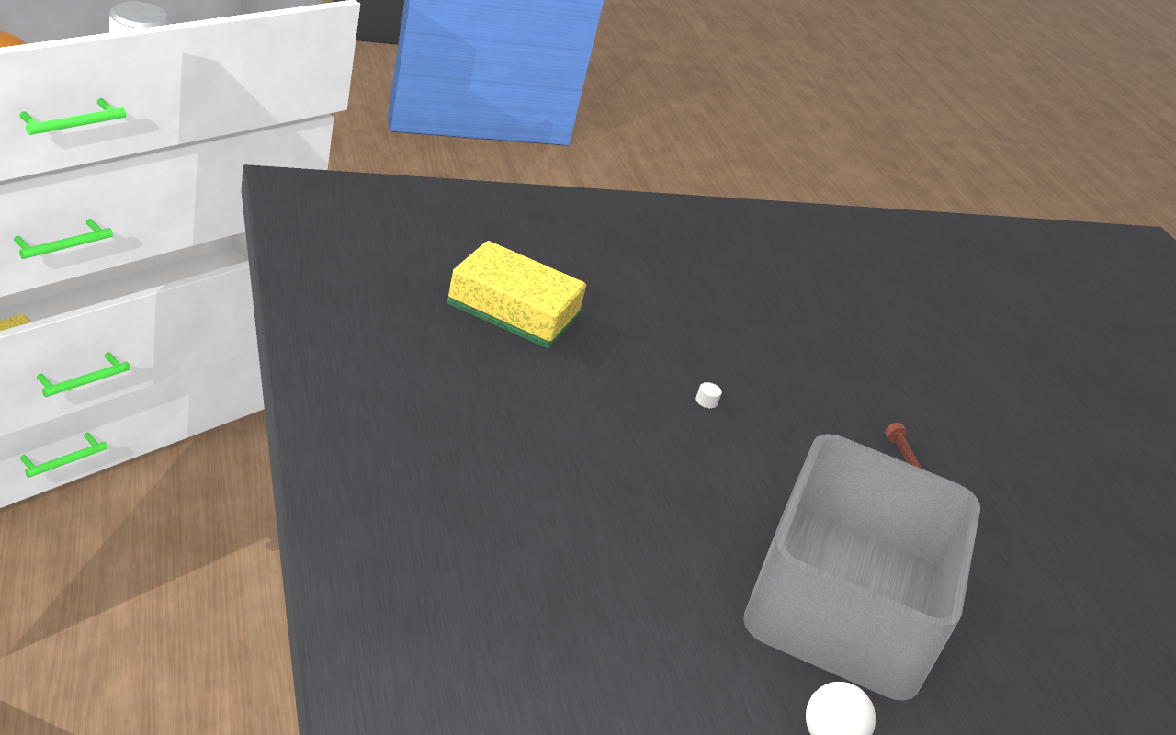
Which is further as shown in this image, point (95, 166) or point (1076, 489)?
point (95, 166)

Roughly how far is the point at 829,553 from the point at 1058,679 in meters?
0.17

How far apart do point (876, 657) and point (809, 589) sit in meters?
0.06

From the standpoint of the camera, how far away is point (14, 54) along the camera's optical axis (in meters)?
1.30

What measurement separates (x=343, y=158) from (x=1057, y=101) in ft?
7.42

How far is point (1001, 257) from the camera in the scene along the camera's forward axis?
131.9cm

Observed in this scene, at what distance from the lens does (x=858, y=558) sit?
894 millimetres

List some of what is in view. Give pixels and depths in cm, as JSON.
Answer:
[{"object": "sponge", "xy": [516, 294], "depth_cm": 100.5}, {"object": "ball", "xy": [840, 711], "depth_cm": 73.5}]

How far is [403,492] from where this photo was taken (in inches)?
33.45

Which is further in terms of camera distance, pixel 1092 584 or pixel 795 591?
pixel 1092 584

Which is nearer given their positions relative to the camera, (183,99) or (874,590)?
(874,590)

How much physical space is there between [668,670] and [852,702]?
110 mm

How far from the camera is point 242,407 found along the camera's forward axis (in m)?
1.90

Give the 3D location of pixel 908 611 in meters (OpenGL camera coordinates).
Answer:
(0.188, -0.143, -0.764)

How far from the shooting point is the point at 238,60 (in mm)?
1508

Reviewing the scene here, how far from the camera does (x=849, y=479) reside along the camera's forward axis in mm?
899

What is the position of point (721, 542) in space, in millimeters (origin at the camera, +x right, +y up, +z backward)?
(90, -118, -880)

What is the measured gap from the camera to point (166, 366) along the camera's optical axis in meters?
1.67
